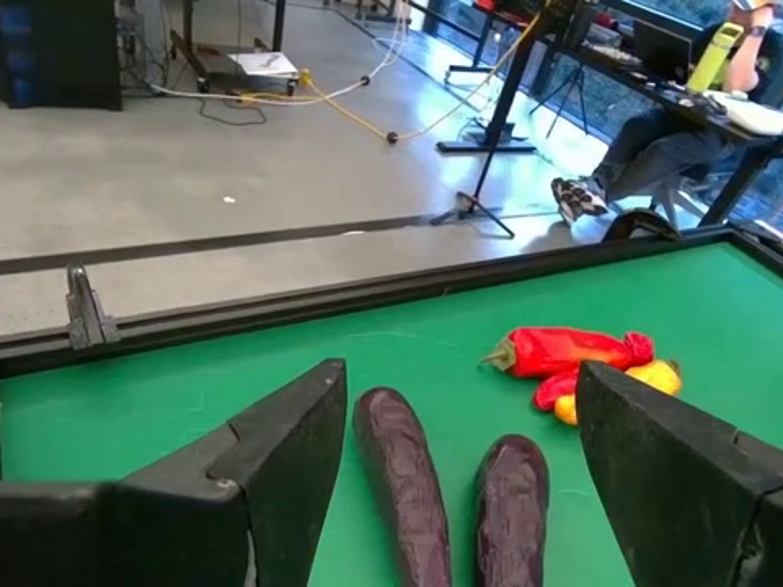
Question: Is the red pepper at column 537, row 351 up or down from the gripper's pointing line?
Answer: Shift down.

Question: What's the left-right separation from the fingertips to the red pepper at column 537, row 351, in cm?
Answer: 9.1 centimeters right, more or less.

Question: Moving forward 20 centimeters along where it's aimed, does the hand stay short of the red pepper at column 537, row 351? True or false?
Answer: True.

